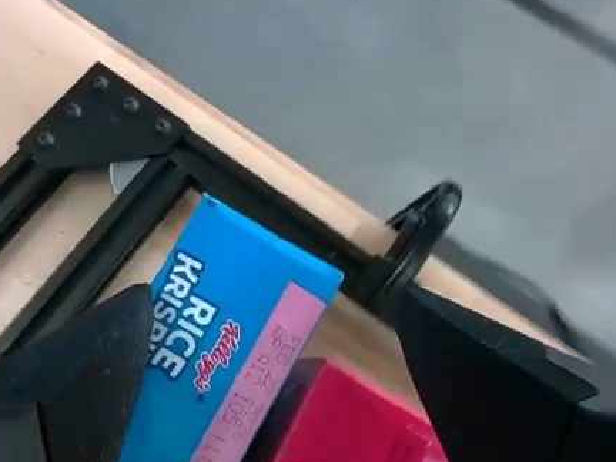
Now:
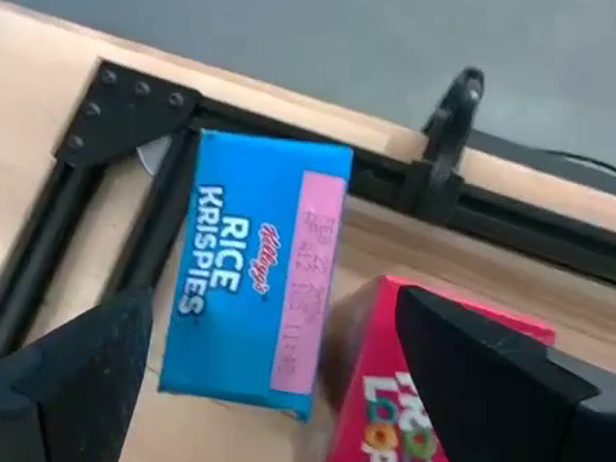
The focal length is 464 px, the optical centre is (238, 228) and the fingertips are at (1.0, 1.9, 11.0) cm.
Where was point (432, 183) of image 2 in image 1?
[391, 283]
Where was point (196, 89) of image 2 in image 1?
[184, 120]
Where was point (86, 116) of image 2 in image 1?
[65, 114]
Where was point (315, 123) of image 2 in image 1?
[289, 186]
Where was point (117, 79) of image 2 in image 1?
[108, 87]
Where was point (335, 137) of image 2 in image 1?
[306, 207]
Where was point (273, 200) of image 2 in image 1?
[247, 298]
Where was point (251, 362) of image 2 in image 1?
out of view
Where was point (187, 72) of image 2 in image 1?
[178, 98]
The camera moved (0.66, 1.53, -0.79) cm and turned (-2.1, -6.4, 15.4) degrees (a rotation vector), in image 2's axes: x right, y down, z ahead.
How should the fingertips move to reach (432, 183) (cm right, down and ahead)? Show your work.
Same point in image 1: (391, 283)
Lens distortion: small
Corrected for the turn = (391, 283) rotated by (2.1, 6.4, -15.4) degrees = (457, 217)
Disparity in y = 217 − 183 = 34 px
Pixels from centre = 217 − 228 = -11 px
Depth = (focal length × move down − pixels from centre × move ahead) ÷ disparity = (464 × 1.53 − (-11) × (-0.79)) ÷ 34 = (709.92 − 8.69) ÷ 34 = 701.23 ÷ 34 = 20.6 cm
Right of the camera = (x − centre x) × depth ÷ focal length = (432 − 238) × 20.6 ÷ 464 = 8.6 cm
Down from the camera = (y − centre y) × depth ÷ focal length = (183 − 228) × 20.6 ÷ 464 = -2.0 cm
From the fingertips = (right, down, depth) − fingertips = (8.6, -2.0, 20.6) − (1.0, 1.9, 11.0) = (7.6, -3.9, 9.6) cm
Would closing now pinch that exact spot? no
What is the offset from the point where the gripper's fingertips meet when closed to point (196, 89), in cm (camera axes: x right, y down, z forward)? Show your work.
Same point in image 1: (184, 120)
Lens distortion: small
Corrected for the turn = (184, 120) rotated by (2.1, 6.4, -15.4) degrees = (206, 115)
Disparity in y = 115 − 89 = 26 px
Pixels from centre = 115 − 228 = -113 px
Depth = (focal length × move down − pixels from centre × move ahead) ÷ disparity = (464 × 1.53 − (-113) × (-0.79)) ÷ 26 = (709.92 − 89.27) ÷ 26 = 620.65 ÷ 26 = 23.9 cm
Right of the camera = (x − centre x) × depth ÷ focal length = (196 − 238) × 23.9 ÷ 464 = -2.2 cm
Down from the camera = (y − centre y) × depth ÷ focal length = (89 − 228) × 23.9 ÷ 464 = -7.2 cm
From the fingertips = (right, down, depth) − fingertips = (-2.2, -7.2, 23.9) − (1.0, 1.9, 11.0) = (-3.2, -9.1, 12.9) cm
Would closing now pinch that exact spot? no
